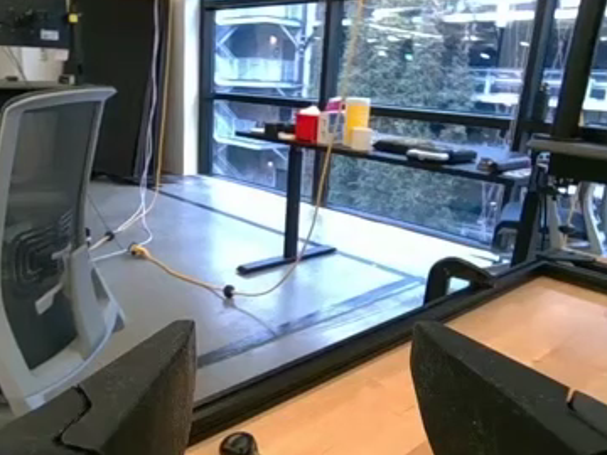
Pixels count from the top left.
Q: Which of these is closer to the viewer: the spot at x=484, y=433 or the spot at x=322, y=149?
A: spot at x=484, y=433
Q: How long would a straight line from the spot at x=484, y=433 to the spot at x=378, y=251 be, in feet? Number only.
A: 11.3
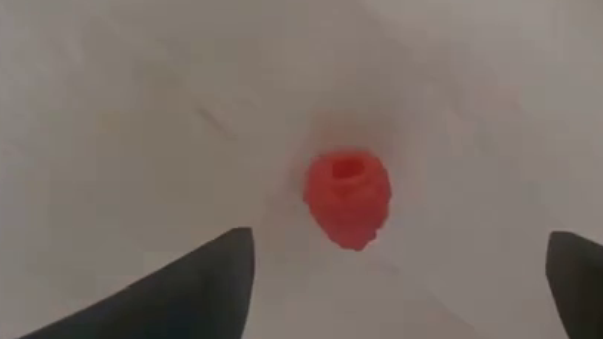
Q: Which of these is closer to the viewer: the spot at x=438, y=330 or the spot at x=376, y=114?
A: spot at x=376, y=114
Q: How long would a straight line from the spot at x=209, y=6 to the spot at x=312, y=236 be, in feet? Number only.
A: 0.2
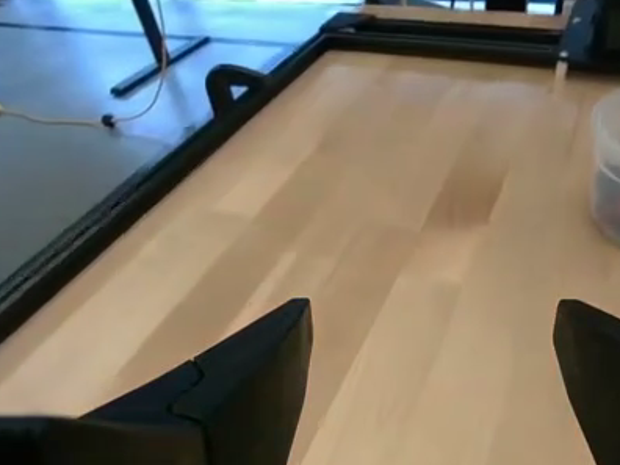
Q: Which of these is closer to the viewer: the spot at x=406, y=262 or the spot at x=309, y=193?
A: spot at x=406, y=262
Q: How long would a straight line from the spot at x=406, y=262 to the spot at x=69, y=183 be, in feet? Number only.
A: 7.0
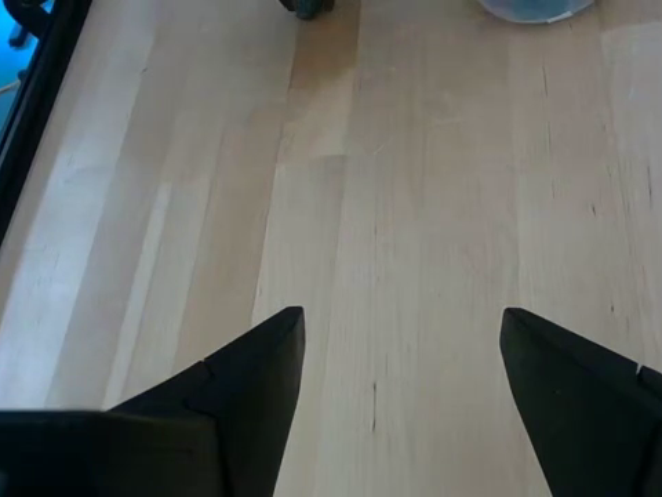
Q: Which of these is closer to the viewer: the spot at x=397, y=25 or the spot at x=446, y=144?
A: spot at x=446, y=144
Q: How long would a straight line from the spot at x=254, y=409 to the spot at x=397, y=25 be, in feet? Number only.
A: 0.9
